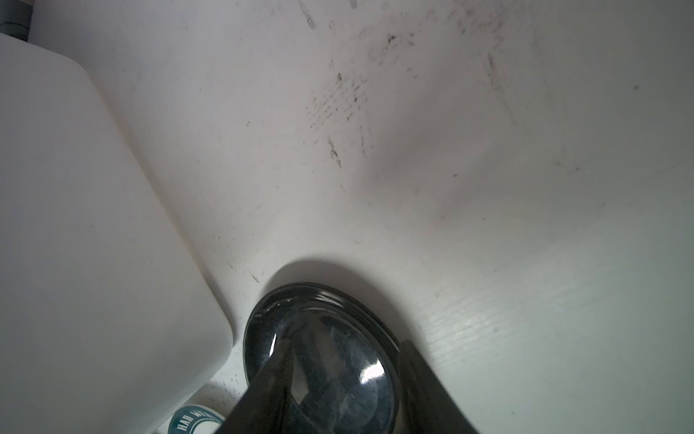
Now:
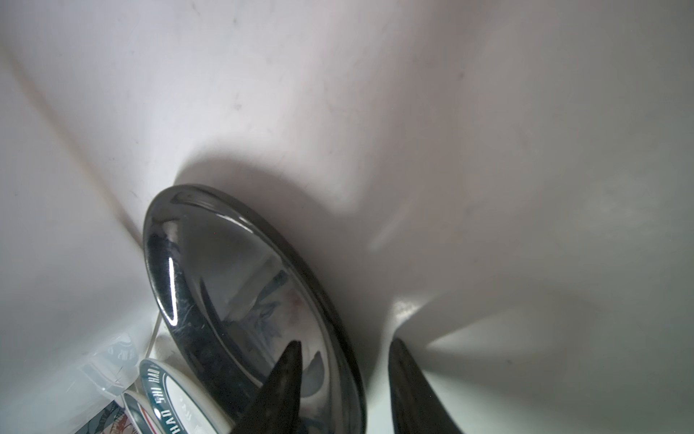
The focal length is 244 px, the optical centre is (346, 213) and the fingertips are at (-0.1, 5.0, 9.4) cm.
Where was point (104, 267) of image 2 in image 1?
[195, 319]
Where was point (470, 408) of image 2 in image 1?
out of view
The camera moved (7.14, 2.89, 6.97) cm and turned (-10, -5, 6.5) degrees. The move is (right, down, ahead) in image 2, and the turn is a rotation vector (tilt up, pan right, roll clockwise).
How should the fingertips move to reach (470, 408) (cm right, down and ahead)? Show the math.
In image 1: out of view, so can't triangulate
Estimated depth ≈ 8.8 cm
Right of the camera ≈ 4.5 cm
Down from the camera ≈ 6.6 cm
Offset = (right, down, depth) - fingertips = (4.5, 6.6, 8.8) - (-0.1, 5.0, 9.4) = (4.6, 1.6, -0.6) cm
Between the fingers? maybe
